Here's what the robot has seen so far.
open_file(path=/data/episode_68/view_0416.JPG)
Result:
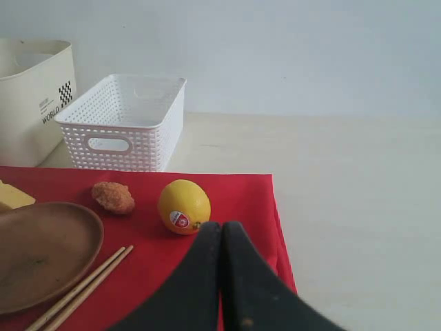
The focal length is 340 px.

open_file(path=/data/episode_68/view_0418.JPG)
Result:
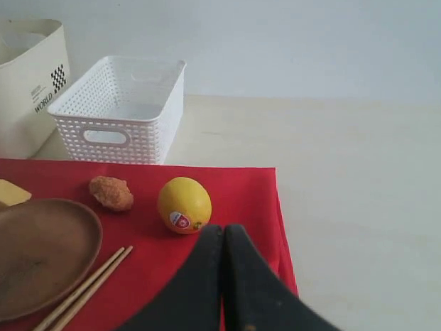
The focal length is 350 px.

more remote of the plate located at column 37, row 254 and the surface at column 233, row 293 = plate located at column 37, row 254
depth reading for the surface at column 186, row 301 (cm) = 7.4
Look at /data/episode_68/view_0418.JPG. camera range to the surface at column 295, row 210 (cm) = 43.4
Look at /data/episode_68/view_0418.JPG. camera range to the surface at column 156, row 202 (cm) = 42.6
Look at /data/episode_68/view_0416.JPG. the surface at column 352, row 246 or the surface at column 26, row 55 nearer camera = surface at column 352, row 246
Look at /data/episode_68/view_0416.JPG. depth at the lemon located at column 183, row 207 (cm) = 36.3
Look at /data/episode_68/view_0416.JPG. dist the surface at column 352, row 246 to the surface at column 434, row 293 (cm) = 8.4
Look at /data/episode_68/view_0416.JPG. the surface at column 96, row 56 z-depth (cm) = 66.1
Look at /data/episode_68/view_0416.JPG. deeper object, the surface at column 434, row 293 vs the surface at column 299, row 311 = surface at column 434, row 293
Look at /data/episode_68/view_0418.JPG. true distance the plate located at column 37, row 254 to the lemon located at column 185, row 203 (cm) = 15.6
